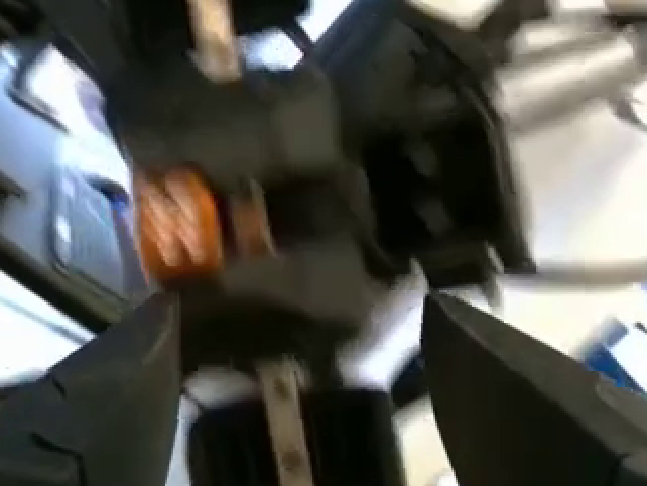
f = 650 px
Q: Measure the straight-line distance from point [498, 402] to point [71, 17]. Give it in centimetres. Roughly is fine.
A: Roughly 40 cm in a straight line.
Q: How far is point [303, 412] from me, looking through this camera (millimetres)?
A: It's about 216 mm away.
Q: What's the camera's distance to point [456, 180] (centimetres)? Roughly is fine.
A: Its depth is about 27 cm.
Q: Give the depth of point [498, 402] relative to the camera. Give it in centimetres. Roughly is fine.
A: Somewhere near 9 cm.
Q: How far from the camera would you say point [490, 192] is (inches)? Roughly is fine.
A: Approximately 10 in.
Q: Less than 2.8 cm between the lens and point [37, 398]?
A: no
